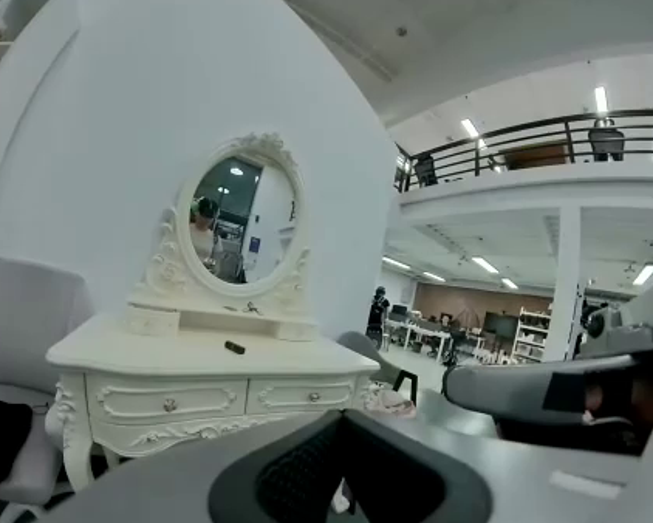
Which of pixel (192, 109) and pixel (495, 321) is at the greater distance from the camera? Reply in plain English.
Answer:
Looks like pixel (495, 321).
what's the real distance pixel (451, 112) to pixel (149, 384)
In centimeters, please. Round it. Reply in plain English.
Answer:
Somewhere around 443 cm.
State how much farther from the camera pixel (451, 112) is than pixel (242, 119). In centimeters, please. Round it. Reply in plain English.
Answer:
219 cm, approximately.
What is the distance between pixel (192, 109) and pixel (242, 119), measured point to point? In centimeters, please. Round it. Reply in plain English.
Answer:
roughly 21 cm
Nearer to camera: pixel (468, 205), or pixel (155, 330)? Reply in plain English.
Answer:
Pretty sure it's pixel (155, 330).
